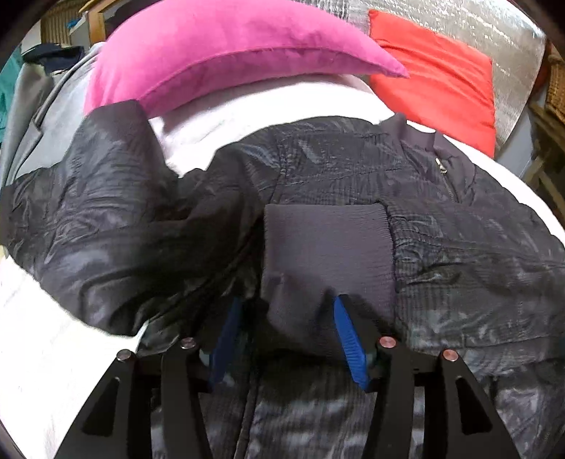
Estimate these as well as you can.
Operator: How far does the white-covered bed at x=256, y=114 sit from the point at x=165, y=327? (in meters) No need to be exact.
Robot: 0.22 meters
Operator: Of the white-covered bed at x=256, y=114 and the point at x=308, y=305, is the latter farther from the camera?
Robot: No
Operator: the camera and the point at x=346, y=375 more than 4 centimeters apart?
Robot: Yes
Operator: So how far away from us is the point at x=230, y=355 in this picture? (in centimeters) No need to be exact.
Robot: 8 centimeters
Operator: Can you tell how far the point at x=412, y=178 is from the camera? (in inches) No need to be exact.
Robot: 7 inches
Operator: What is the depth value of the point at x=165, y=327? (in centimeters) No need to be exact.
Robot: 10 centimeters
